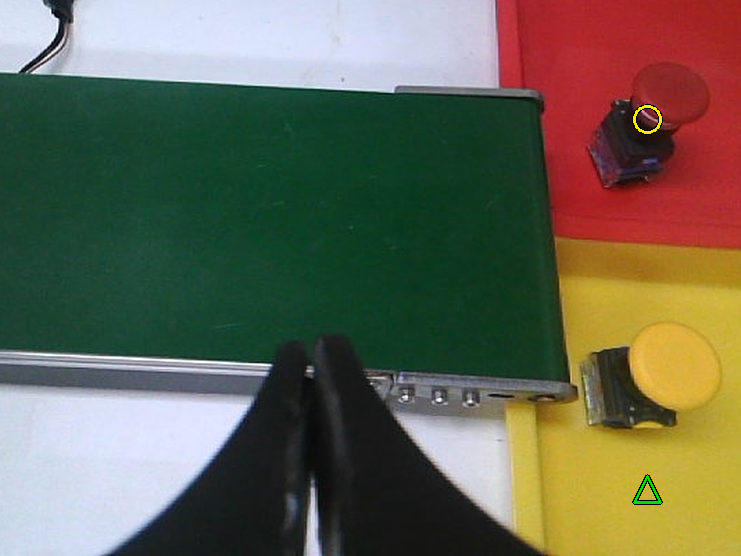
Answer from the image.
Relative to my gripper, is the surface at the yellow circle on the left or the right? right
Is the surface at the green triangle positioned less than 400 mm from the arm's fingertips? yep
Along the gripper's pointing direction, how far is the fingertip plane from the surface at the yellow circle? ~257 mm
